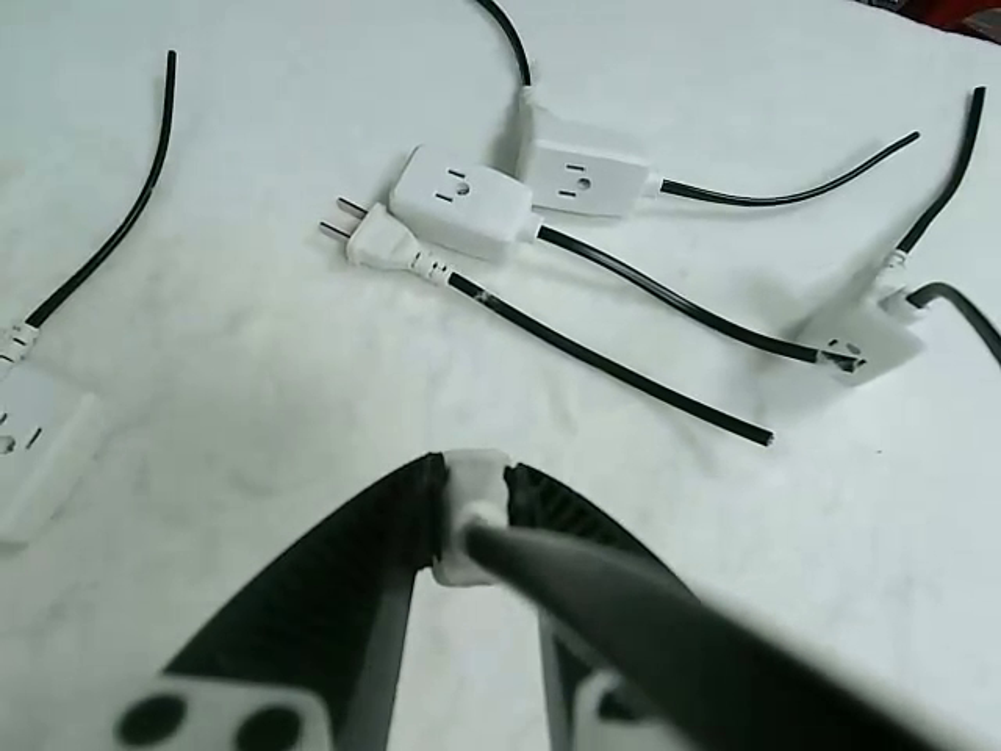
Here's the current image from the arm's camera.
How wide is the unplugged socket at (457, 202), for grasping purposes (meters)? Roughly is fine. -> 0.03 m
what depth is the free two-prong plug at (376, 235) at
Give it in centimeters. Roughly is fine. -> 26 cm
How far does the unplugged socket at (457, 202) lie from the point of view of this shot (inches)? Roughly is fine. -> 10 in
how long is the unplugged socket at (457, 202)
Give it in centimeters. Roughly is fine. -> 5 cm
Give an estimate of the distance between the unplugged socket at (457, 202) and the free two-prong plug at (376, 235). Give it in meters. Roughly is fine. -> 0.03 m
